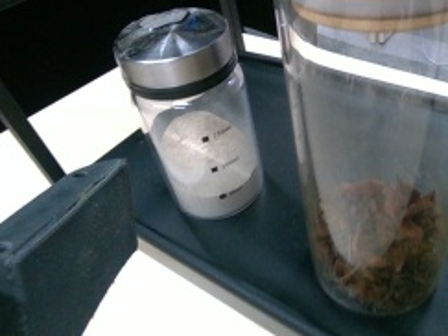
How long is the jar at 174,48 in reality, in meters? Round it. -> 0.12m
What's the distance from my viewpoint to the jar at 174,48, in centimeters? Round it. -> 18cm
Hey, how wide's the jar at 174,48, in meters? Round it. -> 0.05m
